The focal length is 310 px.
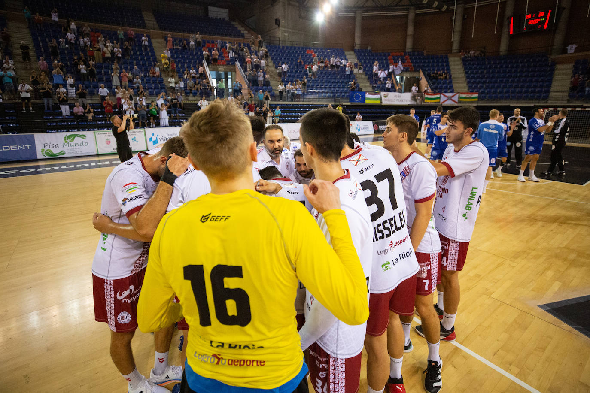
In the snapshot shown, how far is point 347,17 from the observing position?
3112cm

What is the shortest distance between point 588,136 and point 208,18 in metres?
30.8

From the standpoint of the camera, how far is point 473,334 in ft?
11.0

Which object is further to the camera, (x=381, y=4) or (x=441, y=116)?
(x=381, y=4)

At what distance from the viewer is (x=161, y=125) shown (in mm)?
15859

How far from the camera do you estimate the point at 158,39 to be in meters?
24.3

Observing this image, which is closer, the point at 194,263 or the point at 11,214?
the point at 194,263

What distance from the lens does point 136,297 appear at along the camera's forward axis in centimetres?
247

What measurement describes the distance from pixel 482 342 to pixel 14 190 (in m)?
11.4

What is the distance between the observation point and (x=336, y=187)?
128cm

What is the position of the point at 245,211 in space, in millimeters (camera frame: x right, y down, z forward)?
(-179, 55, 1113)

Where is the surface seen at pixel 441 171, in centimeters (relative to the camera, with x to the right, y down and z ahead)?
(144, -24, 302)

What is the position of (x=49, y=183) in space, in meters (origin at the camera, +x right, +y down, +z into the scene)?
(-7.51, -0.40, 9.43)

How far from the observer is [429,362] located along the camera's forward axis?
2758 mm

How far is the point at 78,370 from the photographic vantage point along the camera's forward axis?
2891 mm

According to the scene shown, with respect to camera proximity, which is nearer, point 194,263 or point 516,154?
point 194,263

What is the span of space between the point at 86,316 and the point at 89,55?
66.5ft

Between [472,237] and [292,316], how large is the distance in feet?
19.0

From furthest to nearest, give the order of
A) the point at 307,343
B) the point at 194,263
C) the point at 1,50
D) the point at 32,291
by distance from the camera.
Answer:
the point at 1,50, the point at 32,291, the point at 307,343, the point at 194,263

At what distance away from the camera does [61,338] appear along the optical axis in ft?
10.9

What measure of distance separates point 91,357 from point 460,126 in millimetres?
4392

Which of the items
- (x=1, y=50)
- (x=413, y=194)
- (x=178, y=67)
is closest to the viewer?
(x=413, y=194)

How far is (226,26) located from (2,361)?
1250 inches
